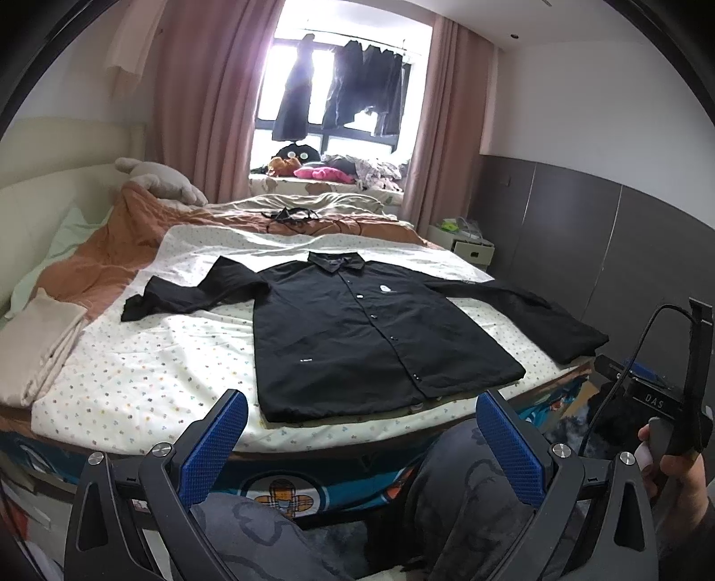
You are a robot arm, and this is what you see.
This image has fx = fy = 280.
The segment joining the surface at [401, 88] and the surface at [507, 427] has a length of 2508 mm.
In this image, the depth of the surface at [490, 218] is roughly 1895 mm.
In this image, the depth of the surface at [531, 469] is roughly 61 mm.
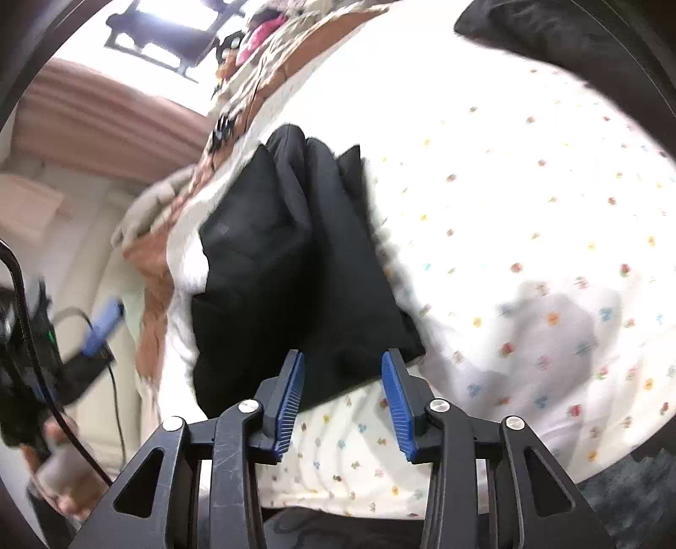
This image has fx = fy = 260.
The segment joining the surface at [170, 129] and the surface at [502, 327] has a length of 1766 mm.
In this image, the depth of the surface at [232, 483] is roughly 43 mm.
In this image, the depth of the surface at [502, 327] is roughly 94 mm.
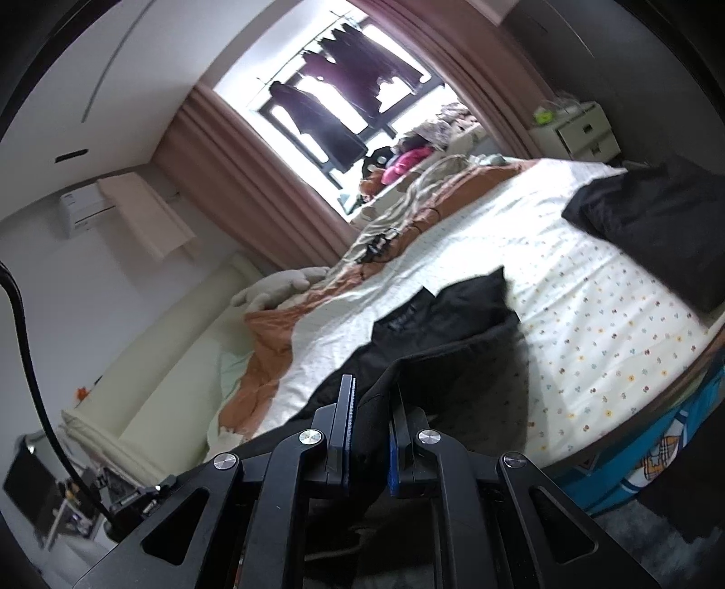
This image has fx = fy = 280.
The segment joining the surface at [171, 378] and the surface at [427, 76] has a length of 3030 mm.
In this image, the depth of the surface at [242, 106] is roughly 1813 mm.
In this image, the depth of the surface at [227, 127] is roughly 1465 mm.
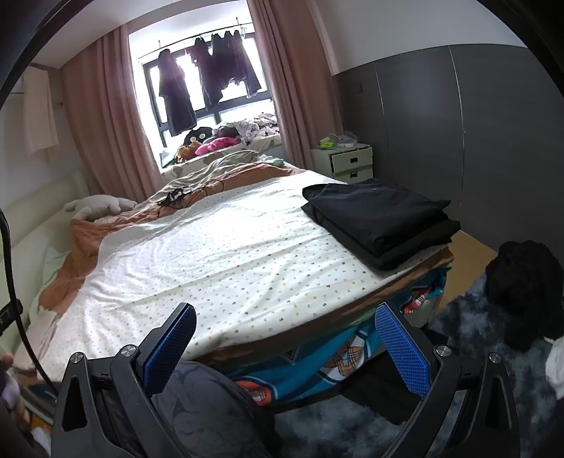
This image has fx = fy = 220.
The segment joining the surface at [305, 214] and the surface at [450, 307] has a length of 687 mm.
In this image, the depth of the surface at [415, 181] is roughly 1302 mm.
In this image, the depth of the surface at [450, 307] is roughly 648 mm.
